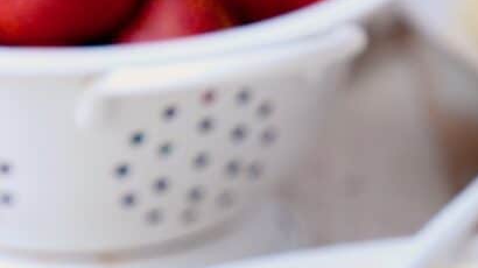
Operator: i need the depth for the colander handle at (217, 70)
In cm, please.
Robot: Looks like 60.0 cm.
Operator: what is distance between the colander handle at (217, 70) and point (300, 12)
In cm, please.
Robot: 4.5 cm
Operator: Which one is more distant from the lens: point (197, 54) or point (400, 105)?
Robot: It's point (400, 105).
